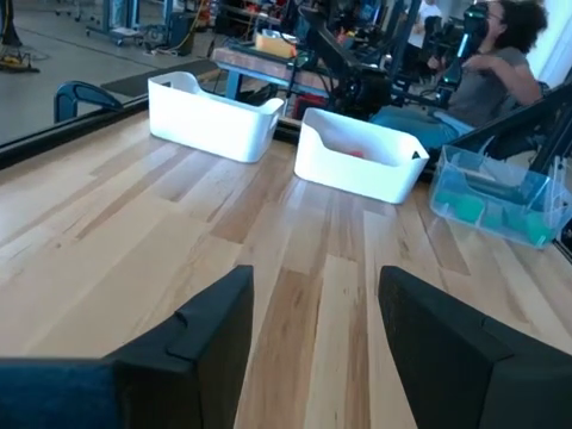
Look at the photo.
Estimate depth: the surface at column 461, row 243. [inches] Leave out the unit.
20.7
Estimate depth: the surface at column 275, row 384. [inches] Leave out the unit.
10.4
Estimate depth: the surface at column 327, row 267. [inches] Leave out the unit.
15.8
